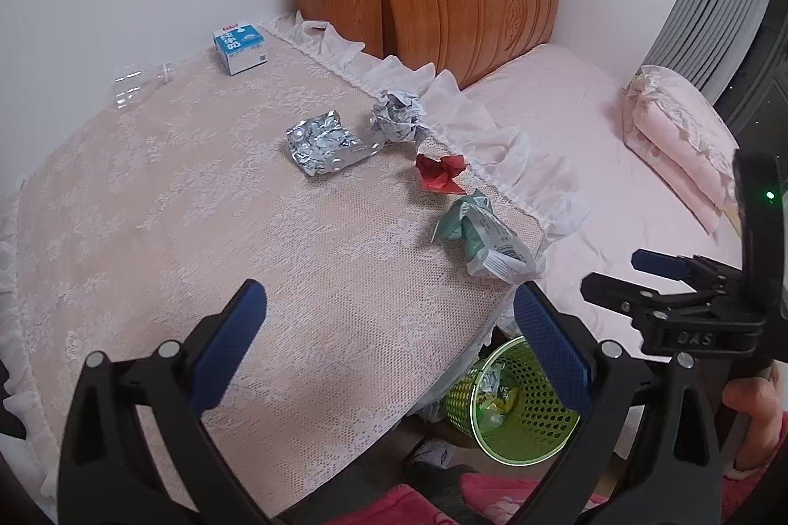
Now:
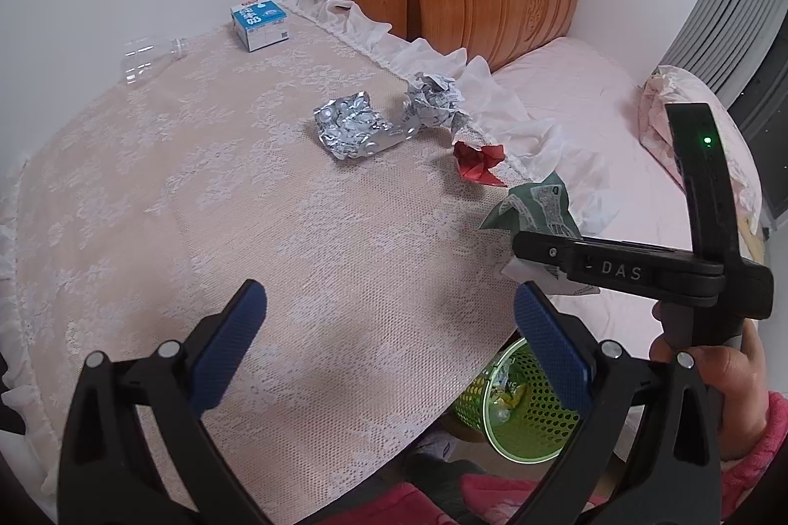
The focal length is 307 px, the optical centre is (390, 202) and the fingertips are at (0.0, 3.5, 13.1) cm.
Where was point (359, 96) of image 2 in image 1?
[329, 115]
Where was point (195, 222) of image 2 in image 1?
[181, 237]
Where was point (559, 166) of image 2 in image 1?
[525, 172]
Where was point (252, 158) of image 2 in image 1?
[232, 177]
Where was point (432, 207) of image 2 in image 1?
[397, 217]
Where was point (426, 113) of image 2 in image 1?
[389, 129]
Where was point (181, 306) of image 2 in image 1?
[170, 312]
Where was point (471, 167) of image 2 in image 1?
[435, 177]
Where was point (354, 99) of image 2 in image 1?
[324, 119]
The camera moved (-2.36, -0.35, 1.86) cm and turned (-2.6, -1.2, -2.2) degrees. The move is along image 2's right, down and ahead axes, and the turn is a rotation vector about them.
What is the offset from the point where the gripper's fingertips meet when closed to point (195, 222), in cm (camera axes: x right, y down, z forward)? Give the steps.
Same point in image 1: (181, 237)
Lens distortion: too large to triangulate
Depth by eye ≈ 22.4 cm
Right of the camera ≈ -16.7 cm
Down from the camera ≈ 1.7 cm
Offset = (right, down, depth) − fingertips = (-16.7, 1.7, 22.4) − (0.0, 3.5, 13.1) = (-16.7, -1.8, 9.3) cm
If I closed now, would that point be between the fingertips? no
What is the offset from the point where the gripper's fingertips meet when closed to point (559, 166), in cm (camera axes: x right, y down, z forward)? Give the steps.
Same point in image 1: (525, 172)
Lens distortion: too large to triangulate
Depth by eye ≈ 28.6 cm
Right of the camera ≈ 17.7 cm
Down from the camera ≈ -3.8 cm
Offset = (right, down, depth) − fingertips = (17.7, -3.8, 28.6) − (0.0, 3.5, 13.1) = (17.7, -7.3, 15.5) cm
If I closed now, would that point be between the fingertips? no
